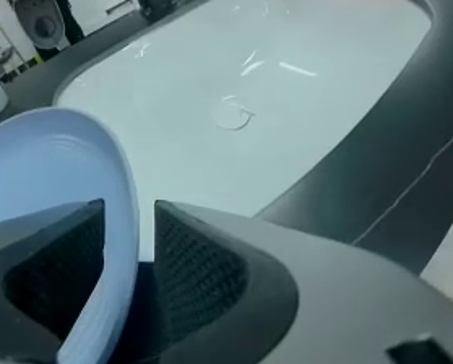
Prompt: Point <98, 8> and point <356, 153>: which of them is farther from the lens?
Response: Point <98, 8>.

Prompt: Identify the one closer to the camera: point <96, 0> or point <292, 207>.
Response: Point <292, 207>.

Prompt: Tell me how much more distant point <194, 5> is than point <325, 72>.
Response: 3.5 inches.

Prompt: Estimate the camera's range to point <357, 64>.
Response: 9.0 inches.

